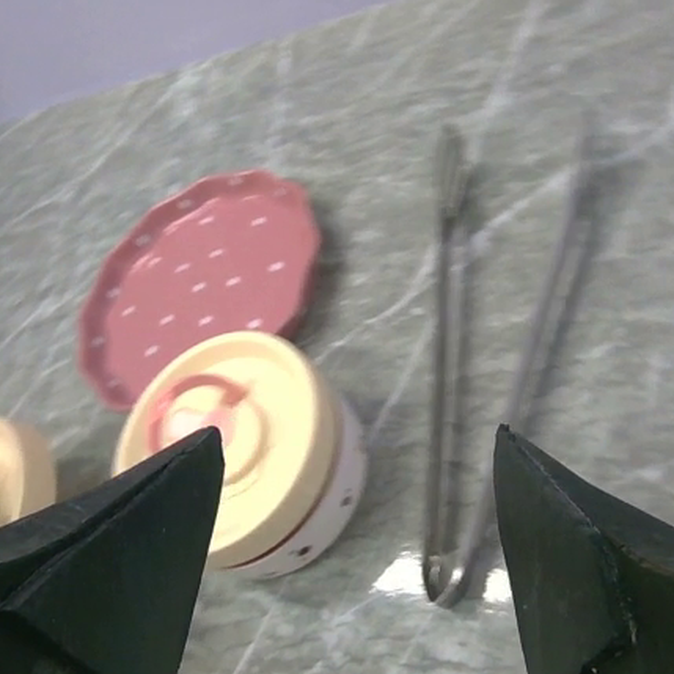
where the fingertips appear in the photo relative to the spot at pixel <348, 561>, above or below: above
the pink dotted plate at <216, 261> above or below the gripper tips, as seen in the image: above
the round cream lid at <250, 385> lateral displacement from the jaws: left by 58 millimetres
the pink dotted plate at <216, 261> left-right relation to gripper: left
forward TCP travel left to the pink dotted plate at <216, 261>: 258 millimetres
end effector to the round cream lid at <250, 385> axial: 108 millimetres
